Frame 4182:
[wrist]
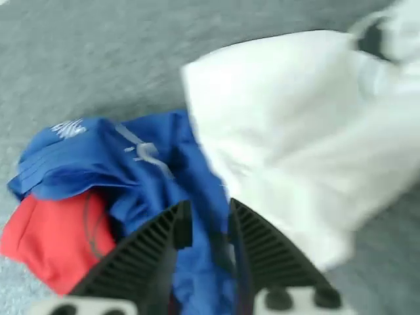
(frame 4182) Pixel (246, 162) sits 22.5 cm from the camera.
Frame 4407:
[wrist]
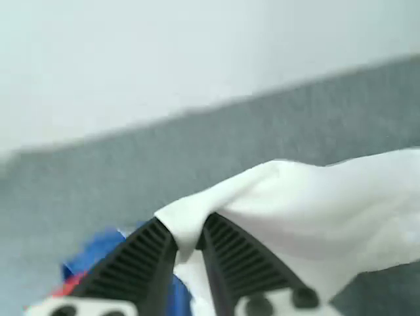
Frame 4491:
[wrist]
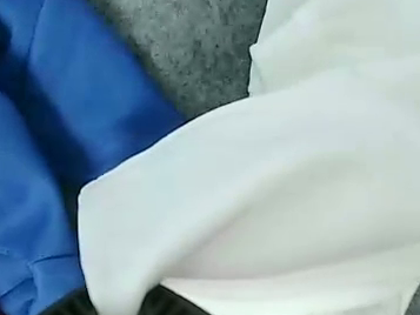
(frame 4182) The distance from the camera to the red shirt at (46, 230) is 23.9 cm.
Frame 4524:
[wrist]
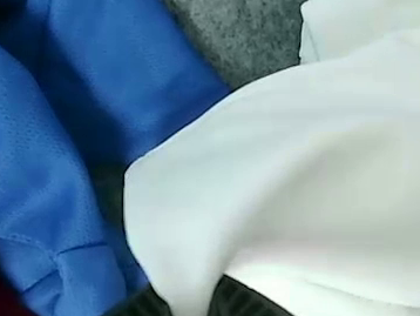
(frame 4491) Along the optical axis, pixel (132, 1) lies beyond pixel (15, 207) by 3.7 cm.
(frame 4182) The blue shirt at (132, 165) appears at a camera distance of 21.0 cm.
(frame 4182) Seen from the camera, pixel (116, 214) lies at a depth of 21.3 cm.
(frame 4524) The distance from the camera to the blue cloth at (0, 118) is 15.5 cm.
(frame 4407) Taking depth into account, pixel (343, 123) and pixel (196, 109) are 22.6 cm apart.
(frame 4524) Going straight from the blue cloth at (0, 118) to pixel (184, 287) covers 7.6 cm.
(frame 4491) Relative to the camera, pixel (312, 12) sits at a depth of 18.0 cm.
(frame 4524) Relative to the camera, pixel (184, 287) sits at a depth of 12.1 cm.
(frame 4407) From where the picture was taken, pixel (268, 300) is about 7.4 cm away.
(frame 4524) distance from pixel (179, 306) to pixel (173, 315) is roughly 0.3 cm
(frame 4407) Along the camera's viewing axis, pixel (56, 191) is 47.8 cm out.
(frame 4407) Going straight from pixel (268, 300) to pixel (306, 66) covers 45.4 cm.
